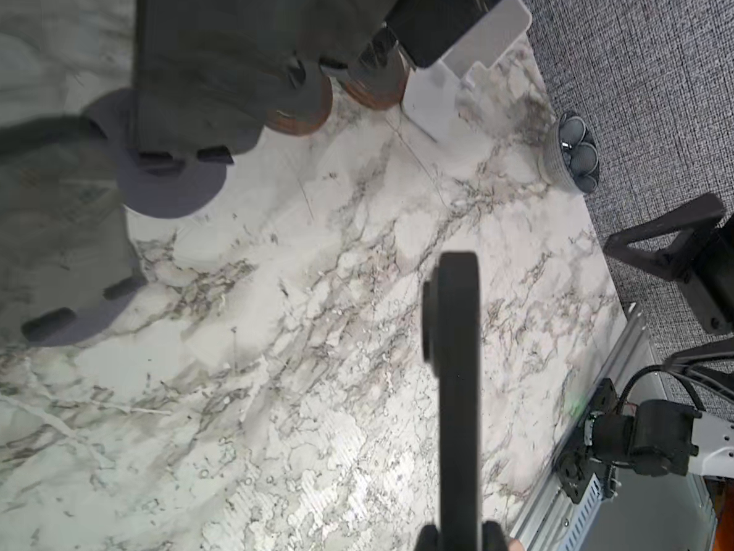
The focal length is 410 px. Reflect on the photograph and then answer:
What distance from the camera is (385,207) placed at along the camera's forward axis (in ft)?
1.428

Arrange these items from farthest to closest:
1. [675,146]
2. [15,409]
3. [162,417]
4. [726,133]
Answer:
[675,146]
[726,133]
[162,417]
[15,409]

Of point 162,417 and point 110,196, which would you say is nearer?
point 110,196

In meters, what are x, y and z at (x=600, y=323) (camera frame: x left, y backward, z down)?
(-0.400, -0.638, 0.076)

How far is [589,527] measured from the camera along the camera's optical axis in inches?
20.71

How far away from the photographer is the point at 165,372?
310 millimetres

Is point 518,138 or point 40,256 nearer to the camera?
point 40,256

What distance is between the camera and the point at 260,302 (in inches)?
13.87

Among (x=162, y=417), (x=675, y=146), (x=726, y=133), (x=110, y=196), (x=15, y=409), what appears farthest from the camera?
(x=675, y=146)

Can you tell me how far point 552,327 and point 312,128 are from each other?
400 mm

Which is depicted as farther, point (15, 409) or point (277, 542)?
point (277, 542)

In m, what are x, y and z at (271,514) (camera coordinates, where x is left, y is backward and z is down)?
(0.069, -0.324, 0.171)

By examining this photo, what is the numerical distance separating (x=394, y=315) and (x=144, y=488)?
0.754ft

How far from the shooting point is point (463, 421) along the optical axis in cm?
6.7

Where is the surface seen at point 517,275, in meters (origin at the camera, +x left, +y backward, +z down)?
(-0.207, -0.535, 0.001)

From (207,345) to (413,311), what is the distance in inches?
7.63

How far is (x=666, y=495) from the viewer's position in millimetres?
679

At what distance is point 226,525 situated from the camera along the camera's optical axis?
0.308 meters

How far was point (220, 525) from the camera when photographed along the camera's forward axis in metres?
0.307

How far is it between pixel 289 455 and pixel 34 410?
15.4cm

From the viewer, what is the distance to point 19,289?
0.656 feet

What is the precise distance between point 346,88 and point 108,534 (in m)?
0.379

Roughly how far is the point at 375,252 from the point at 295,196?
8.7cm
